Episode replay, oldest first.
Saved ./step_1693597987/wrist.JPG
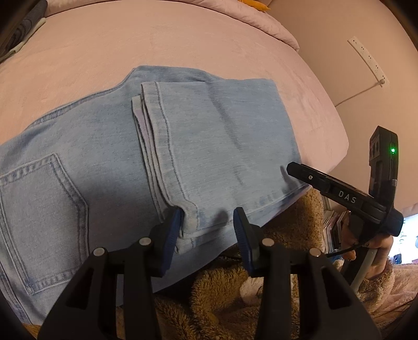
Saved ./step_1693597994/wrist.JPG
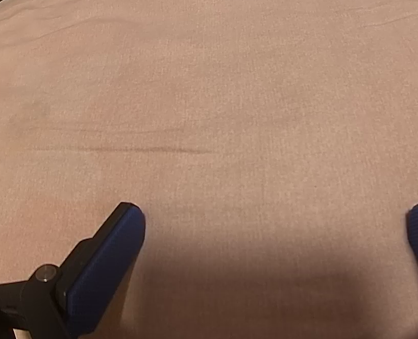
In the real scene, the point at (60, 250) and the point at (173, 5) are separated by 167 mm, point to point.
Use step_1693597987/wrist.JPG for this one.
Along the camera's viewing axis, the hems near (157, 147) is 141 mm out.
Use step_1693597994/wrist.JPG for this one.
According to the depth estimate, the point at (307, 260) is 95 mm from the camera.
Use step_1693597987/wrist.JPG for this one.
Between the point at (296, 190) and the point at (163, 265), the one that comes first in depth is the point at (163, 265).
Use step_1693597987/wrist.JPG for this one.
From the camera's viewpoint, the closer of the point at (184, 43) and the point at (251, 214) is the point at (251, 214).
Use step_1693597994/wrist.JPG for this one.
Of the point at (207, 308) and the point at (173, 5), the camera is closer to the point at (207, 308).
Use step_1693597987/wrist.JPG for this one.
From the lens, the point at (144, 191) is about 135 mm away.
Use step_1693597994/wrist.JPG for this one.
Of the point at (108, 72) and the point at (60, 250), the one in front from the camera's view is the point at (60, 250).
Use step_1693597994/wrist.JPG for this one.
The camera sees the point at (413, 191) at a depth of 97 mm.
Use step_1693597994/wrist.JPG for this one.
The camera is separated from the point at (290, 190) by 109 mm.
